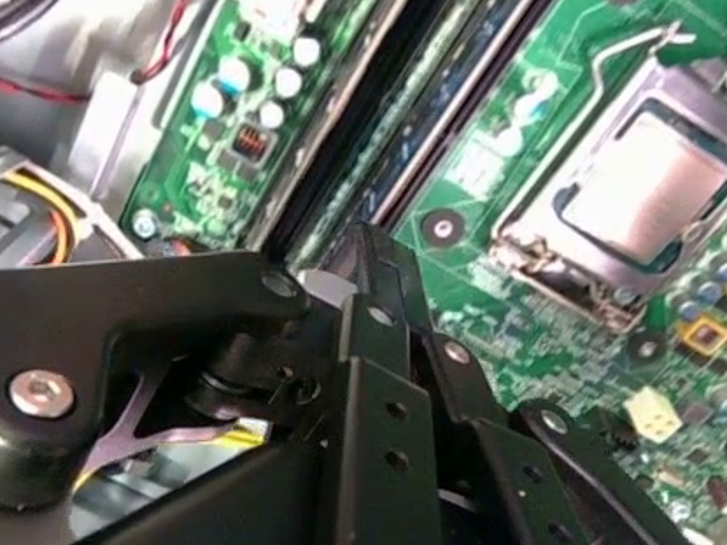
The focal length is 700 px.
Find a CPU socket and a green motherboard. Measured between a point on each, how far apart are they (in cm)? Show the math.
CPU socket: pixel (601, 226), depth ≈ 18.7 cm
Green motherboard: pixel (645, 230), depth ≈ 18.6 cm
Gap in the image plane ≈ 1.2 cm
Depth gap = 18.7 − 18.6 = 0.1 cm
Distance = √(gap in the image plane² + depth gap²) = √(1.2² + 0.1²) = 1.2 cm
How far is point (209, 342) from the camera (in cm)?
10.8
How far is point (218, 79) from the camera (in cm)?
17.6
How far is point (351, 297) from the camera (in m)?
0.130
